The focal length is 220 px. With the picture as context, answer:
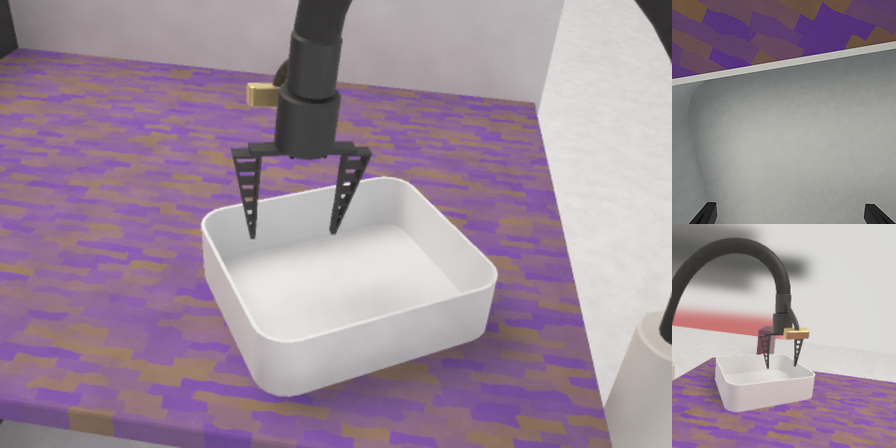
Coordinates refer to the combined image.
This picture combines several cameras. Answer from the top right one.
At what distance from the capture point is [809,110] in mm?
192

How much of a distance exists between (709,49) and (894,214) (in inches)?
8.86

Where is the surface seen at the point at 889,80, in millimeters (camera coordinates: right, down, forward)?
(85, -26, 184)

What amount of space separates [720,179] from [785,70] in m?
0.121

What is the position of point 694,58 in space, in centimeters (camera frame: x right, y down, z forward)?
(-7.9, -4.7, 18.8)

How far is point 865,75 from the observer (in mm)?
184

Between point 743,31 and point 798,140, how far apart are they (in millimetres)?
105

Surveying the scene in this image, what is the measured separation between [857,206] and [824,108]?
3.93 inches

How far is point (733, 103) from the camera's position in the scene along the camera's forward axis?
193mm

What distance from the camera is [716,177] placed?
0.685ft

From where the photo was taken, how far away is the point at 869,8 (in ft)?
0.578

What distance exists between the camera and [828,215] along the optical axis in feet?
0.700

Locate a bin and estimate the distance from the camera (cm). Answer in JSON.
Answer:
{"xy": [786, 139], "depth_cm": 19.8}

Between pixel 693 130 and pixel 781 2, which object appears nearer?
pixel 781 2

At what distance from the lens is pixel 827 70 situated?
18.4cm

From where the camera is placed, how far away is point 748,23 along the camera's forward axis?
7.12 inches
